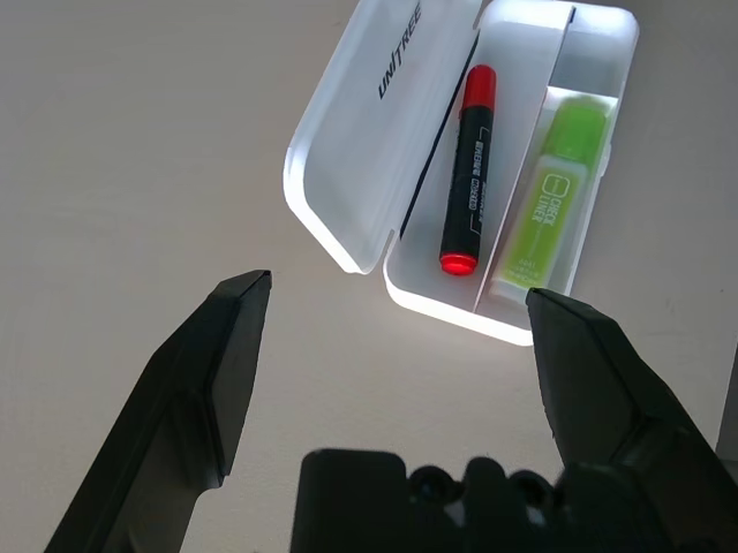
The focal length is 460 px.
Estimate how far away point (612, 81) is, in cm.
24.3
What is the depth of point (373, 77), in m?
0.184
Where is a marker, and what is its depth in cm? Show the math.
Position in the image: (468, 173)
Edge pixels: (454, 168), (487, 172)
Size in pixels = √((487 − 454)² + (172 − 168)²) = 33 px
Real size ≈ 1.7 cm
Distance = focal length × real size ÷ size in pixels = 460 × 1.7 ÷ 33 = 23.7 cm
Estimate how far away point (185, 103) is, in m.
0.305
